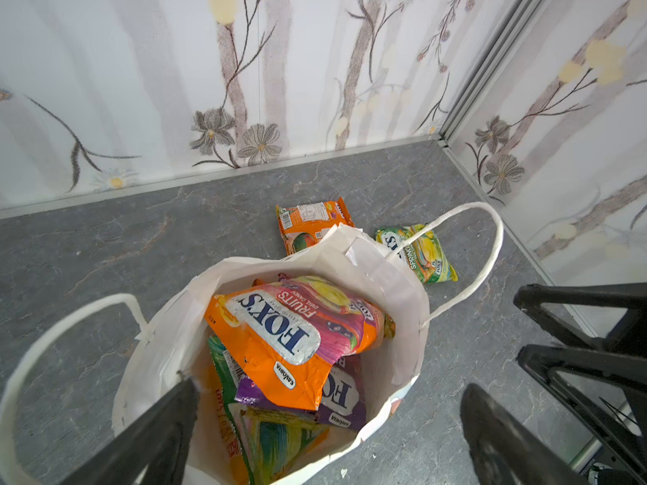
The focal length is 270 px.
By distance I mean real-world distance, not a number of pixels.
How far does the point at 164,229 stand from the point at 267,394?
0.406 metres

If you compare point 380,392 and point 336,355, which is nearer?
point 336,355

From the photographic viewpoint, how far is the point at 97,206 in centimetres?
49.4

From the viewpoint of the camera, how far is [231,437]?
0.265 meters

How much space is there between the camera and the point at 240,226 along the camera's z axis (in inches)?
21.01

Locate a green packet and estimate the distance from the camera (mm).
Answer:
(419, 251), 546 mm

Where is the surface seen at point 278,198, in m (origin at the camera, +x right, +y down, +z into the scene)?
(-0.096, -0.088, 0.585)

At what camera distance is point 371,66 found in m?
0.581

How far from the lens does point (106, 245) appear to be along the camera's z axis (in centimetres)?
46.5

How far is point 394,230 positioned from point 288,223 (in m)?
0.223

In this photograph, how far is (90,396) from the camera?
36.8cm

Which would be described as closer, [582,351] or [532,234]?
[582,351]

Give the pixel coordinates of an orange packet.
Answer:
(312, 224)

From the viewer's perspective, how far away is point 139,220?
497mm

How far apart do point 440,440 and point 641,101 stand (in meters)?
0.680

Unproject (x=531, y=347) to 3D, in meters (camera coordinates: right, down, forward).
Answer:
(0.113, 0.053, 0.145)

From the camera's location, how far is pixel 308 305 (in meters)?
0.250

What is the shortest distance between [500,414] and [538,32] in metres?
0.833

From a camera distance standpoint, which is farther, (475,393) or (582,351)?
(582,351)
